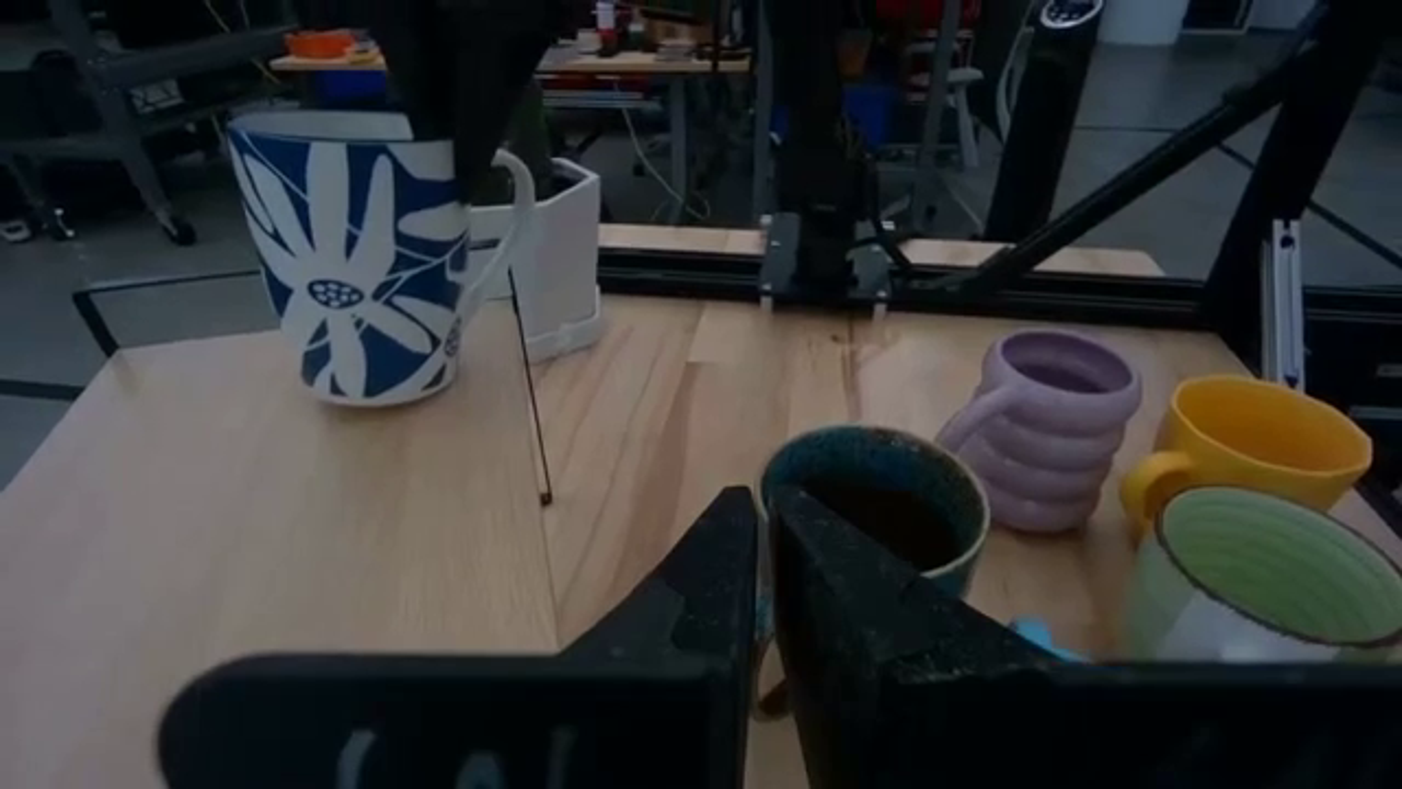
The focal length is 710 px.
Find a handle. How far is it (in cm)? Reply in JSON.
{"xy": [1135, 489], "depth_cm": 37.5}
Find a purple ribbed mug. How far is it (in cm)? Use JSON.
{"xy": [1035, 435], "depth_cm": 39.6}
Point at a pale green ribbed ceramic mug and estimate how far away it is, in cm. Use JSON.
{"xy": [1262, 588], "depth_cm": 31.7}
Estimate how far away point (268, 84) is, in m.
3.385
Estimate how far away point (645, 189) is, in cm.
335.5
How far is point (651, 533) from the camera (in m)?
0.445
